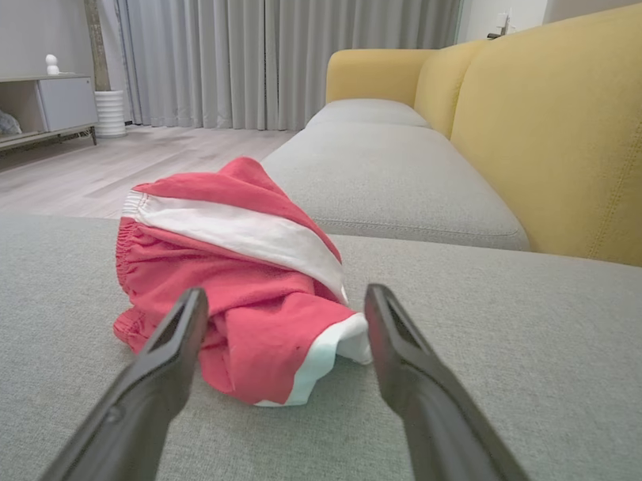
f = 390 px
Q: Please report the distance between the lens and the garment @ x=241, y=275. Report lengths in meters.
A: 0.234 meters
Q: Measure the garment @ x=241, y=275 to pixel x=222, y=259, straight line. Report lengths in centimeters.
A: 1.6 centimeters
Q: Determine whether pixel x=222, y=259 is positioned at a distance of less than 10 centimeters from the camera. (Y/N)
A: N
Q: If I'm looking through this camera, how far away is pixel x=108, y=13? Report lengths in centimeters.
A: 340.6 centimeters
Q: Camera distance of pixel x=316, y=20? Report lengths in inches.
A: 133.4 inches
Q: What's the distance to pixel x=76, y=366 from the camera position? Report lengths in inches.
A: 9.3 inches
